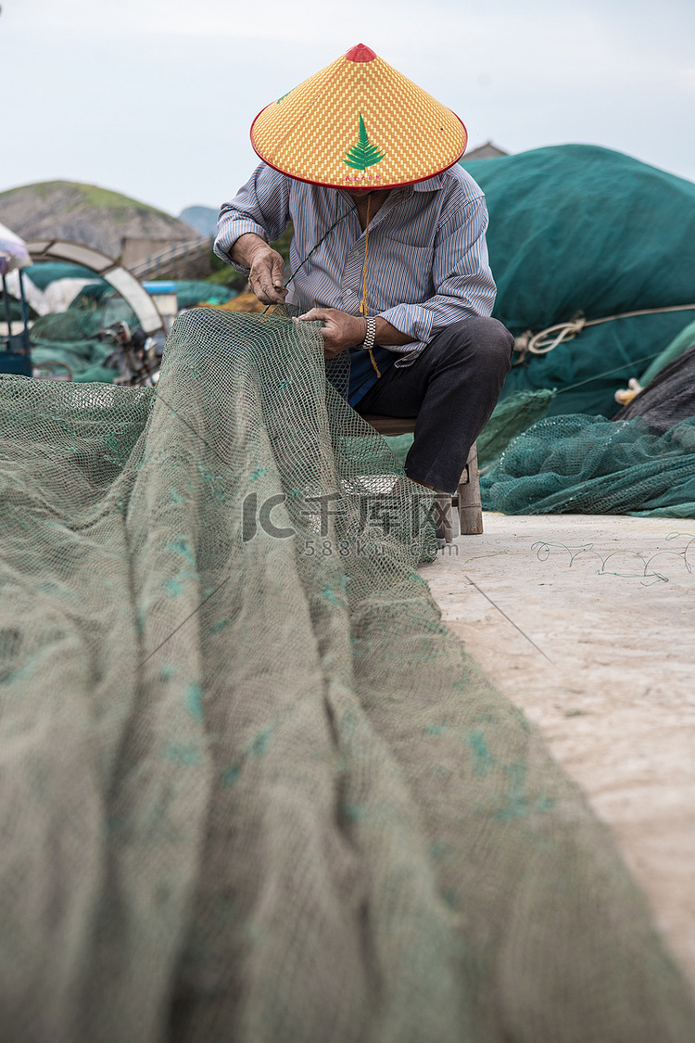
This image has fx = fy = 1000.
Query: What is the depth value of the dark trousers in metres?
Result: 1.95 m.
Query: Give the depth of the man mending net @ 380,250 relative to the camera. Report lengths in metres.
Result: 2.06 m.
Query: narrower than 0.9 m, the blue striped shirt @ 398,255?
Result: Yes.
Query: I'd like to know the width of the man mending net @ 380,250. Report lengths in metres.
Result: 0.48 m.
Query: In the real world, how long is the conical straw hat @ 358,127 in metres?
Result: 0.42 m.
